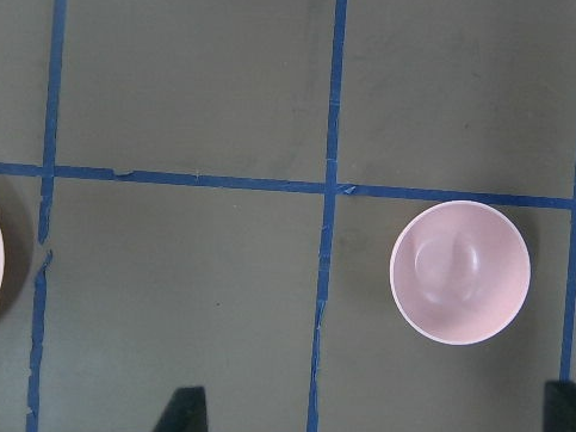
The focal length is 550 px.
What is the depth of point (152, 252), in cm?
48.2
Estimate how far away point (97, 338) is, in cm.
47.9
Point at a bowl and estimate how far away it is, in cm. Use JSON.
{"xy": [459, 266], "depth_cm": 50.8}
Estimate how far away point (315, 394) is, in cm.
50.1
